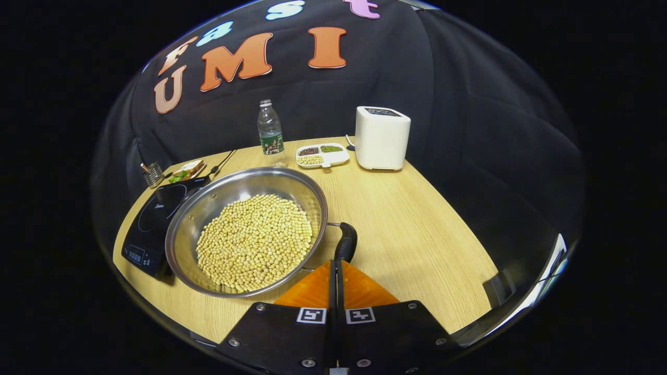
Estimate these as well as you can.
### How far does the camera sit from point (371, 169)? [inches] A rough figure will do. Just the number.
16

### Does this frame include the tray?
yep

### What's the camera's distance to the pot? [inches] A rough figure will do. Just the number.
9

### Tell me the distance from the camera to the appliance at (381, 138). [inches] A rough figure will do. Just the number.
14

